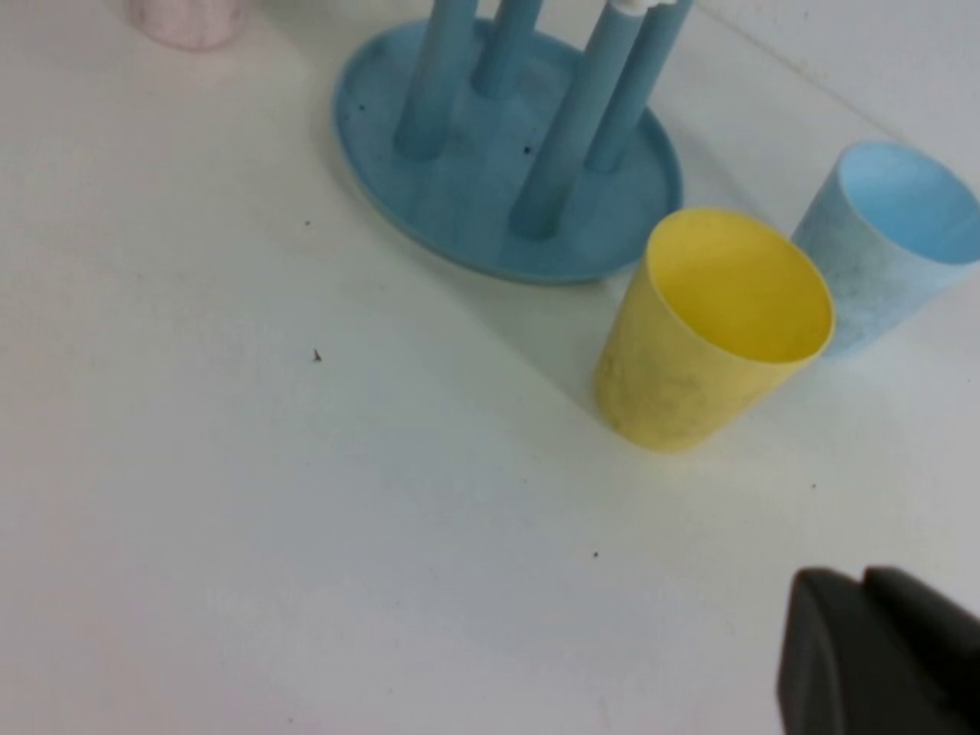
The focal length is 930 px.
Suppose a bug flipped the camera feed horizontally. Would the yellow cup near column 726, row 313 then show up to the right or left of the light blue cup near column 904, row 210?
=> right
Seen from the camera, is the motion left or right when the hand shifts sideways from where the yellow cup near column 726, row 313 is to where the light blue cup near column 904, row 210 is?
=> right
